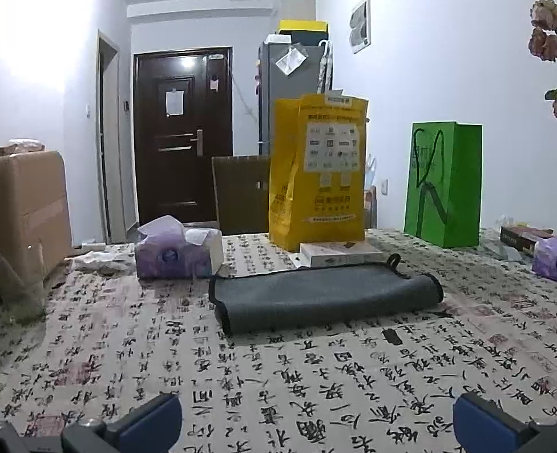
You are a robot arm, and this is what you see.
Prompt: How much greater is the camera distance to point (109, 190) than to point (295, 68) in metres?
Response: approximately 0.86 m

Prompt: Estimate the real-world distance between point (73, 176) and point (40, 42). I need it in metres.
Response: approximately 1.07 m

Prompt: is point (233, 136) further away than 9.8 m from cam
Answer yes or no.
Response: no

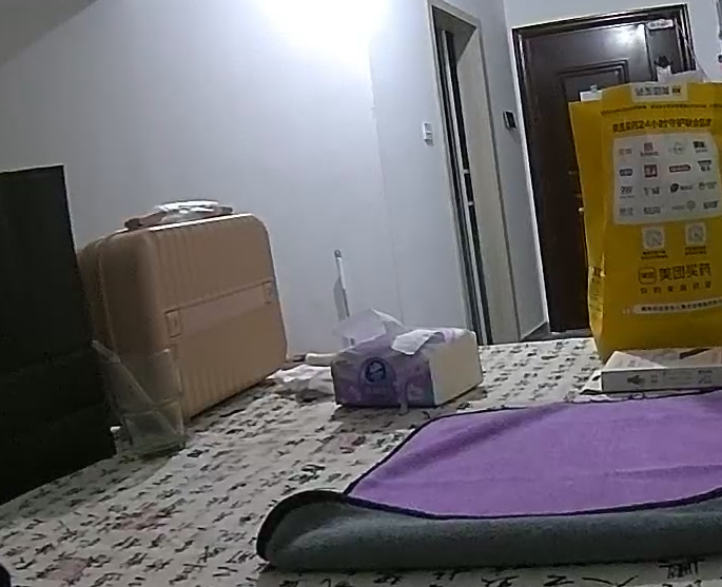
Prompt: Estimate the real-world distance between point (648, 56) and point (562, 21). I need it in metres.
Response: approximately 0.63 m

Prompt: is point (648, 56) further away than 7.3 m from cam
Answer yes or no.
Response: no

